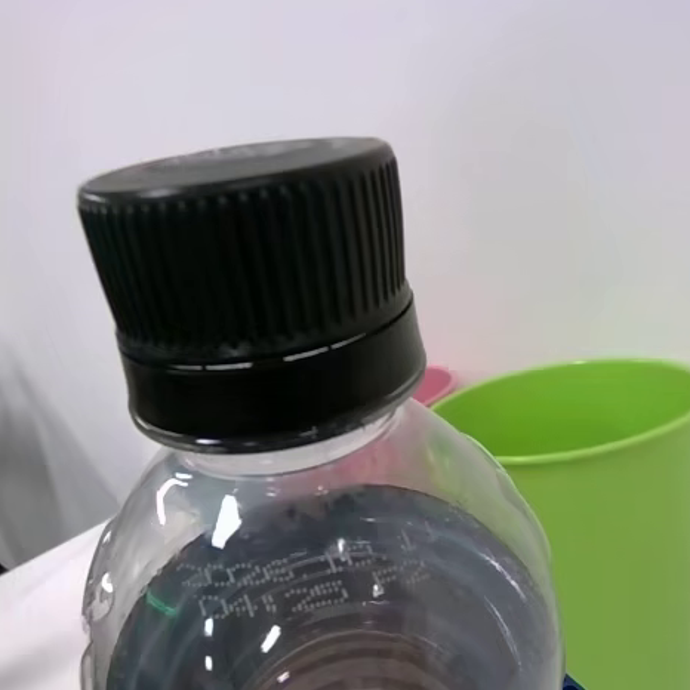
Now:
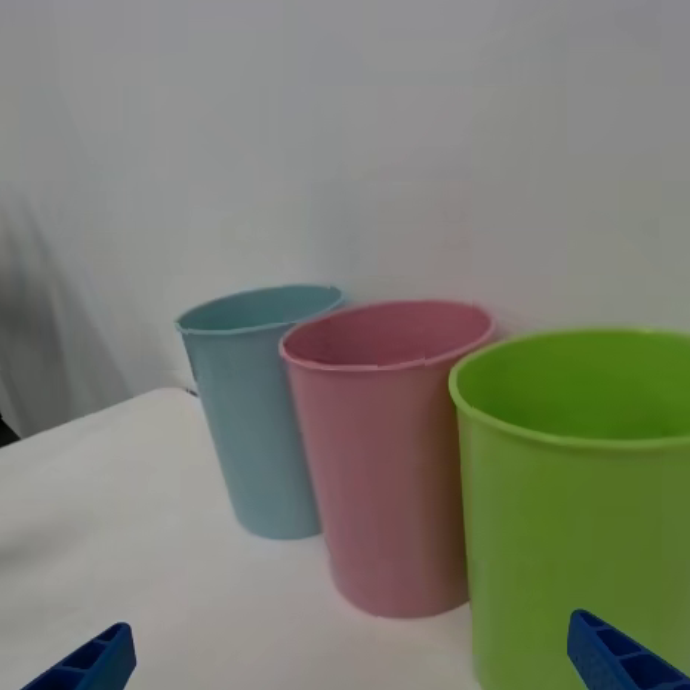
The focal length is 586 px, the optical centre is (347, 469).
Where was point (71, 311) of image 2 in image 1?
[57, 439]
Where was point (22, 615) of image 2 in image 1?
out of view
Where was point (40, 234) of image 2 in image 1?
[22, 371]
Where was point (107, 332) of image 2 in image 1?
[93, 453]
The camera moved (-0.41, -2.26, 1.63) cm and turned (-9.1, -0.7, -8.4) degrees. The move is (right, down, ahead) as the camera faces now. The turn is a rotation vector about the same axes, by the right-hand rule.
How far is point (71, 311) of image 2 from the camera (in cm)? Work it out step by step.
Match in image 1: (57, 439)
Lens distortion: small
With the camera's turn undone = (57, 439) rotated by (9.1, 0.7, 8.4) degrees = (73, 302)
Disparity in y = 302 - 311 = -9 px, too small to triangulate
Estimated depth ~ 131.7 cm
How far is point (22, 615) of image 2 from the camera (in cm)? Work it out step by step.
Match in image 1: out of view, so can't triangulate
Estimated depth ~ 54.2 cm
